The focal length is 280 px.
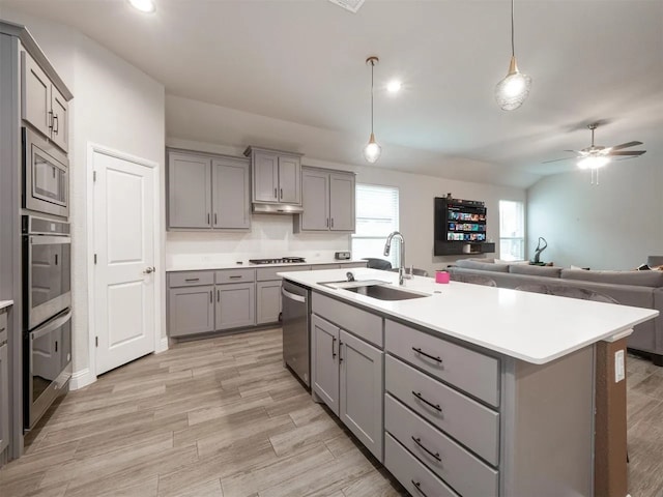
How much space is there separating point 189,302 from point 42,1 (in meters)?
2.80

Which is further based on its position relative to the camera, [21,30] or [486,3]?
[486,3]

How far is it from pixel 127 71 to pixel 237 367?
3012mm

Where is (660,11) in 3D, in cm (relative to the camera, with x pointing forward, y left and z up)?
(206, -239, 172)

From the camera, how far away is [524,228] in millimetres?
7910

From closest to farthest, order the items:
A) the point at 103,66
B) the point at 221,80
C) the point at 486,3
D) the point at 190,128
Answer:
1. the point at 486,3
2. the point at 103,66
3. the point at 221,80
4. the point at 190,128

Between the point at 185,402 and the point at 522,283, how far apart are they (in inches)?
158

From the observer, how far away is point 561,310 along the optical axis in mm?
1377

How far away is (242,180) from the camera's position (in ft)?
12.9

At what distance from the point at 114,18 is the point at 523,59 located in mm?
3458

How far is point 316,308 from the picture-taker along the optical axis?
210cm

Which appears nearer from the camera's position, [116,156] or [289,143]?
[116,156]

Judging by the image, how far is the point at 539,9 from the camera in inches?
80.3

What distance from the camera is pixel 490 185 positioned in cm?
727

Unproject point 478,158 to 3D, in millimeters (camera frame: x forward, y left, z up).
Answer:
(5844, -3024, 1849)

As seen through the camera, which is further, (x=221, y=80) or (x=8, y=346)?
(x=221, y=80)

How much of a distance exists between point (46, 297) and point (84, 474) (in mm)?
1098

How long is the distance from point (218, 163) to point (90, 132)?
1.46 metres

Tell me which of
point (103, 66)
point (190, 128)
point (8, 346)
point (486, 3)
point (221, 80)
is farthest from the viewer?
point (190, 128)

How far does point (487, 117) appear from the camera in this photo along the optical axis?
387 centimetres

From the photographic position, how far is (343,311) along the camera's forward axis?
69.1 inches

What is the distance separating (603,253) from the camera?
21.2 ft

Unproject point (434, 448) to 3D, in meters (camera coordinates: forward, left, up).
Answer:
(1.16, -0.42, -0.82)
